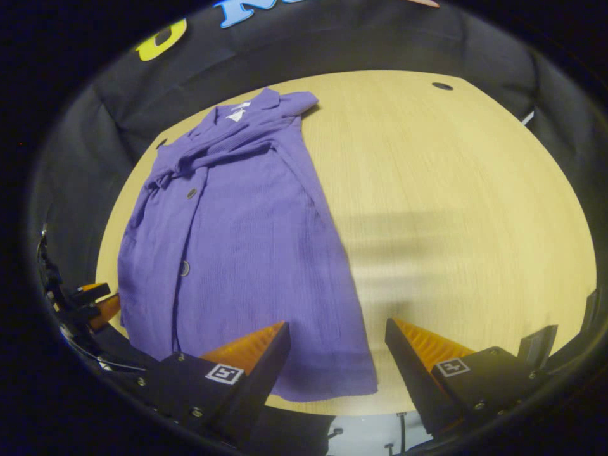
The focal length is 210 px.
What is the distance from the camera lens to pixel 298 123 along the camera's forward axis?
0.307 metres

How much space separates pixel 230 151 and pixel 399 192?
10.51 inches

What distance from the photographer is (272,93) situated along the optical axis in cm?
40.6

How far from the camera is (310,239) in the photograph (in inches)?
7.91

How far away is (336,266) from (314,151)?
0.189 meters

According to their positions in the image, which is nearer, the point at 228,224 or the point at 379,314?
the point at 379,314

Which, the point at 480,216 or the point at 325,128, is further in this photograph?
the point at 325,128

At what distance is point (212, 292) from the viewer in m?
0.206

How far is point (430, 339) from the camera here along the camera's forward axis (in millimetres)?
90

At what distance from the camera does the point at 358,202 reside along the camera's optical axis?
213mm

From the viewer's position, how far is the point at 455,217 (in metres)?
0.170

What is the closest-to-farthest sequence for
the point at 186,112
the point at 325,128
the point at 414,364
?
the point at 414,364
the point at 325,128
the point at 186,112

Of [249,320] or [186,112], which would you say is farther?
[186,112]

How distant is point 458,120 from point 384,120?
0.146 metres

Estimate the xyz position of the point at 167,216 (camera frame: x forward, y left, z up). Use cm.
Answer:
(29.5, 23.9, 2.4)

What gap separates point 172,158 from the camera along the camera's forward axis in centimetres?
35.0

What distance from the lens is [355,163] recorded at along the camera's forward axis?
24.1 centimetres

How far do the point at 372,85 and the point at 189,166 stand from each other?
0.457 metres

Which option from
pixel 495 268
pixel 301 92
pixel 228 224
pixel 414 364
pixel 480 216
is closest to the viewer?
pixel 414 364

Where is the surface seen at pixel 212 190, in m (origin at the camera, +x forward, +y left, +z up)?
(0.285, 0.141, 0.064)

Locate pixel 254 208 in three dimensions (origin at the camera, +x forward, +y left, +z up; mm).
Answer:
(245, 61, 27)

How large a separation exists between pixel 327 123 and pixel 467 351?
371 mm

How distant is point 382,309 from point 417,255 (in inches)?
2.59
